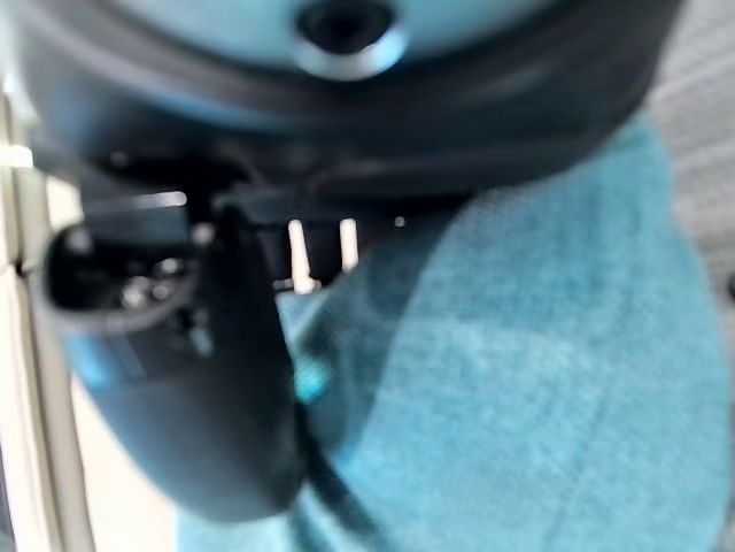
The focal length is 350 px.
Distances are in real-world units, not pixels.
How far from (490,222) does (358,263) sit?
33mm

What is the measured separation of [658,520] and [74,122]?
14.0 cm

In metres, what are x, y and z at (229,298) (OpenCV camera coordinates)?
(-0.025, 0.002, 0.064)

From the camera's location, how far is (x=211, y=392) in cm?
6.6

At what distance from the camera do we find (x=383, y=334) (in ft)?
0.27

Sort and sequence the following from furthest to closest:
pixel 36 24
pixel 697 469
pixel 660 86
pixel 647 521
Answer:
pixel 660 86 > pixel 647 521 > pixel 697 469 > pixel 36 24

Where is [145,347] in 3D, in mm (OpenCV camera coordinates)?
(-36, 10, 57)

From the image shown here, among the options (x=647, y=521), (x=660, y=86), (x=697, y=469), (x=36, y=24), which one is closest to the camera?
(x=36, y=24)

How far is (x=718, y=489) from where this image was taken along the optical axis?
6.6cm

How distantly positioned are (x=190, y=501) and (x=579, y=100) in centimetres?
11.1

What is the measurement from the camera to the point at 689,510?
82 millimetres

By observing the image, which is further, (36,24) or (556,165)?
(556,165)

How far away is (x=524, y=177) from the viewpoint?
62 millimetres

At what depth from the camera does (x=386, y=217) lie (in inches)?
3.00

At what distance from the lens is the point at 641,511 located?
81 mm

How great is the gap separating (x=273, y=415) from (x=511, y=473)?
0.05m

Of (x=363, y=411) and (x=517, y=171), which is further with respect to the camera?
(x=363, y=411)

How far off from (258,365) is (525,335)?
5.1 centimetres

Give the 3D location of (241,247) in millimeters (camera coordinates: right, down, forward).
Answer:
(-24, -8, 66)

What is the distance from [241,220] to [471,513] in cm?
8.6

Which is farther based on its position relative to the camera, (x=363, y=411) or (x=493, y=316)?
(x=363, y=411)

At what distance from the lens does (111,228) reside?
0.06 meters

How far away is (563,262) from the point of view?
55 millimetres
